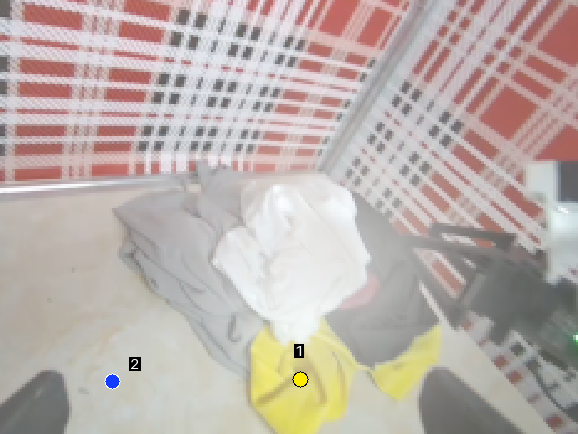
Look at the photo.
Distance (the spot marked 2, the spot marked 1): 22.1 centimetres.
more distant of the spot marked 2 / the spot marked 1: The spot marked 1.
